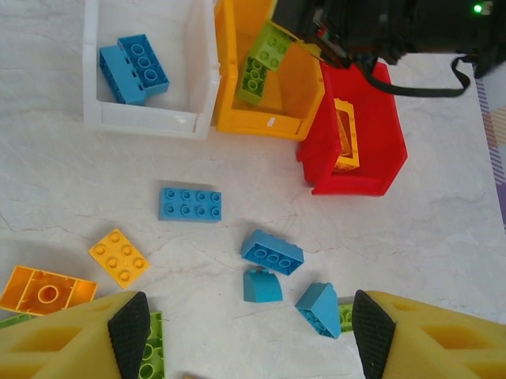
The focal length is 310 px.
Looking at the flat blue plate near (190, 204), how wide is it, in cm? 3.3 centimetres
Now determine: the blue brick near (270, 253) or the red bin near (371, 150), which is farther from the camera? the red bin
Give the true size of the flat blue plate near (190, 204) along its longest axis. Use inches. 2.6 inches
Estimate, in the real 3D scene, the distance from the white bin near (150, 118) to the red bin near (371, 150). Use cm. 30.0 centimetres
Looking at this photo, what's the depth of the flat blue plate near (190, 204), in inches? 12.7 inches
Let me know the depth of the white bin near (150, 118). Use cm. 30.7 centimetres
